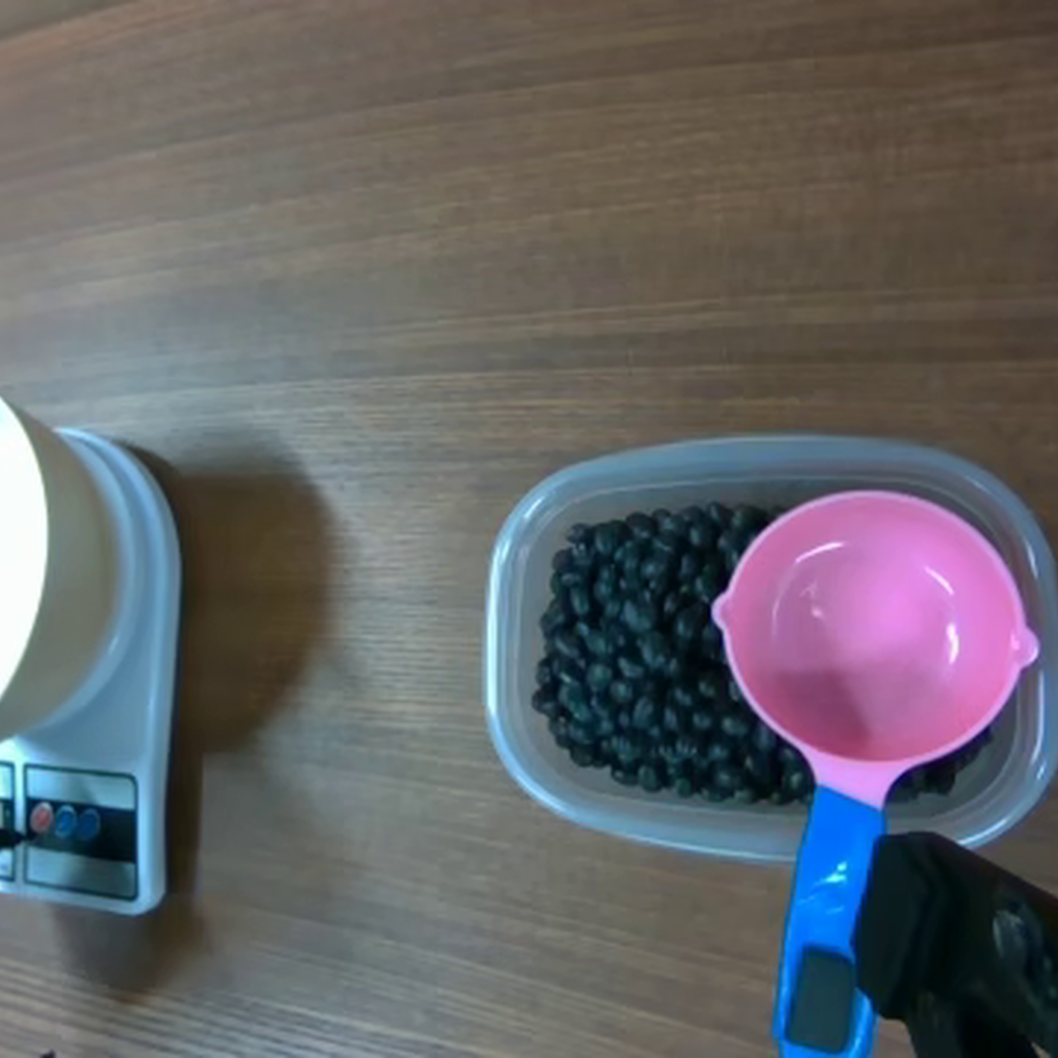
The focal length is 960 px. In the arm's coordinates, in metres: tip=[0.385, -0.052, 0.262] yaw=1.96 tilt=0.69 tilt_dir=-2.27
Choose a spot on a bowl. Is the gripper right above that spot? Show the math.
Bowl: at (774, 471)
Where the gripper would land: (684, 754)
Gap right in the image ≈ 0.030 m
Gap up in the image ≈ 0.085 m
Image right, in the arm's axes = (cos(yaw), sin(yaw)) = (cos(1.96), sin(1.96)) = (-0.379, 0.925)
Image up, in the arm's axes = (-sin(yaw), cos(yaw)) = (-0.925, -0.379)
Move = gap right · image right + gap up · image up = 0.030 · (-0.379, 0.925) + 0.085 · (-0.925, -0.379) = (-0.090, -0.004) m
Target = tip + move = (0.385, -0.052) + (-0.090, -0.004) = (0.295, -0.056) m
Distance to move = √((-0.090)² + (-0.004)²) = 0.090 m
Lined up (within 0.02 m)? 0.090 ≥ 0.02, so no
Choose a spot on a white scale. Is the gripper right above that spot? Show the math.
White scale: at (63, 783)
Where the gripper would land: (684, 754)
Gap right in the image ≈ -0.282 m
Gap up in the image ≈ -0.023 m
Image right, in the arm's axes = (cos(yaw), sin(yaw)) = (cos(1.96), sin(1.96)) = (-0.379, 0.925)
Image up, in the arm's axes = (-sin(yaw), cos(yaw)) = (-0.925, -0.379)
Move = gap right · image right + gap up · image up = -0.282 · (-0.379, 0.925) + (-0.023) · (-0.925, -0.379) = (0.128, -0.252) m
Target = tip + move = (0.385, -0.052) + (0.128, -0.252) = (0.513, -0.304) m
Distance to move = √(0.128² + (-0.252)²) = 0.283 m
Lined up (within 0.02 m)? 0.283 ≥ 0.02, so no
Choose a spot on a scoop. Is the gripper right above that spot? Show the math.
Scoop: at (865, 612)
Where the gripper would land: (684, 754)
Gap right in the image ≈ 0.054 m
Gap up in the image ≈ 0.042 m
Image right, in the arm's axes = (cos(yaw), sin(yaw)) = (cos(1.96), sin(1.96)) = (-0.379, 0.925)
Image up, in the arm's axes = (-sin(yaw), cos(yaw)) = (-0.925, -0.379)
Move = gap right · image right + gap up · image up = 0.054 · (-0.379, 0.925) + 0.042 · (-0.925, -0.379) = (-0.059, 0.034) m
Target = tip + move = (0.385, -0.052) + (-0.059, 0.034) = (0.326, -0.018) m
Distance to move = √((-0.059)² + 0.034²) = 0.068 m
Lined up (within 0.02 m)? 0.068 ≥ 0.02, so no
